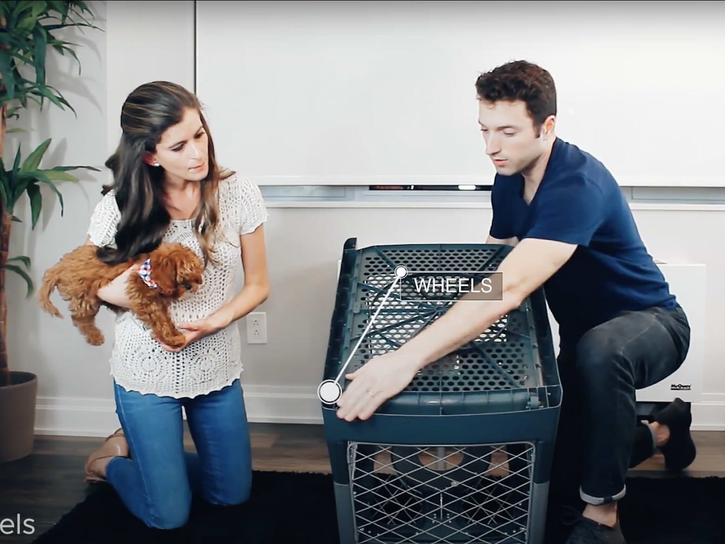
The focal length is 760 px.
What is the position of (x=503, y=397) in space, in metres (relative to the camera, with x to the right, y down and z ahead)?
(0.23, 0.21, 1.24)

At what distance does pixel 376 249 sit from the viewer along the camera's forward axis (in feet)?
4.95

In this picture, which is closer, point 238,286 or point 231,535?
point 231,535

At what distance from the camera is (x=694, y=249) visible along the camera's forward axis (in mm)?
2481

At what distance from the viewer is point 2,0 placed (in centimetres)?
230

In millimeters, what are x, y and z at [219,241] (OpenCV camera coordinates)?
(-346, -74, 1857)

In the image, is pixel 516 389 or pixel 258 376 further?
pixel 258 376

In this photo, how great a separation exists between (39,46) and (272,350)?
1197 mm

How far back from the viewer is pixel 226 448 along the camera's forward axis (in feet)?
6.29

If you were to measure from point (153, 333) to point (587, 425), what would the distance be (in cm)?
98

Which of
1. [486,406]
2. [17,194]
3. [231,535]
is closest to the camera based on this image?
[486,406]

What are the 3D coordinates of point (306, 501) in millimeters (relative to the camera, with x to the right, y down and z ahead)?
(-143, 585, 1944)

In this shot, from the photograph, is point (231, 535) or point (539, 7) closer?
point (231, 535)

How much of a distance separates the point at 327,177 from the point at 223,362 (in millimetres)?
901

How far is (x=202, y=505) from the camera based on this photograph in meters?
1.95

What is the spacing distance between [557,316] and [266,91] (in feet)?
4.28

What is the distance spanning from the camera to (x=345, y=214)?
2589 millimetres

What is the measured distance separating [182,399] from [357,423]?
746 mm

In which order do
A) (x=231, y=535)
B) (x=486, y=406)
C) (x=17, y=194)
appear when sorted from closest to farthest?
(x=486, y=406) → (x=231, y=535) → (x=17, y=194)

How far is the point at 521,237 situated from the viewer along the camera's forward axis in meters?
1.77

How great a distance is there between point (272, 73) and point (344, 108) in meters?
0.27

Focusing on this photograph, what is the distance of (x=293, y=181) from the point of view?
259 centimetres

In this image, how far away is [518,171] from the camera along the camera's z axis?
65.8 inches
